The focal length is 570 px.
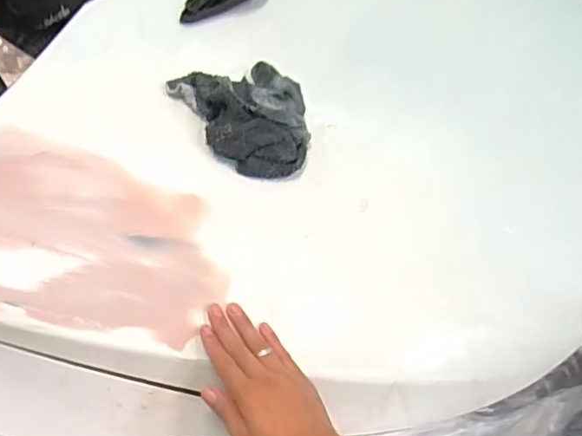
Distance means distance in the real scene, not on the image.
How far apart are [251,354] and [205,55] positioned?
1.212 ft

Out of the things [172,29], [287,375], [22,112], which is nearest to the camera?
[287,375]

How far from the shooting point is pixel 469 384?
66.1cm

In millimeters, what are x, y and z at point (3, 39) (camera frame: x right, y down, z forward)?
(-346, -216, 674)

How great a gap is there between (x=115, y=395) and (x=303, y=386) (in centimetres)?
19.4

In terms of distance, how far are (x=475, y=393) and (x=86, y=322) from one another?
0.435m

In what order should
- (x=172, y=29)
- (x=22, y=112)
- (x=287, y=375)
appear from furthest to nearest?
(x=172, y=29)
(x=22, y=112)
(x=287, y=375)

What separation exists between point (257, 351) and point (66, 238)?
22.8 centimetres

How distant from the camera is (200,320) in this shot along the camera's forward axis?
56.9 centimetres

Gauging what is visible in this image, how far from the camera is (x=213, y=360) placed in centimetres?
54.4

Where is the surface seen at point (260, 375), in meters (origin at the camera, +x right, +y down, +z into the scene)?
(-0.029, 0.148, 0.529)

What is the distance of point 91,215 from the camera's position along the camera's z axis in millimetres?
583

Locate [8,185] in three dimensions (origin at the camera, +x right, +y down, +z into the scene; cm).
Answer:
(-29.6, -3.6, 57.0)

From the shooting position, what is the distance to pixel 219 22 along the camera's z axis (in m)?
0.738

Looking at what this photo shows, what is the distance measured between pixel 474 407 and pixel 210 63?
19.54 inches

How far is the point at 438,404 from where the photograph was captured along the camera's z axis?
643 millimetres

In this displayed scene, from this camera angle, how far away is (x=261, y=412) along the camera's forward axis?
0.494 metres

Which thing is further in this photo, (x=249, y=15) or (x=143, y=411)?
(x=249, y=15)

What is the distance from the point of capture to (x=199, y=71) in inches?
27.30

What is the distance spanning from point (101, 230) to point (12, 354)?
0.515 feet

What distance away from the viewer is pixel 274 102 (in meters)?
0.633

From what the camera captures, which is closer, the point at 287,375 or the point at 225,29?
the point at 287,375
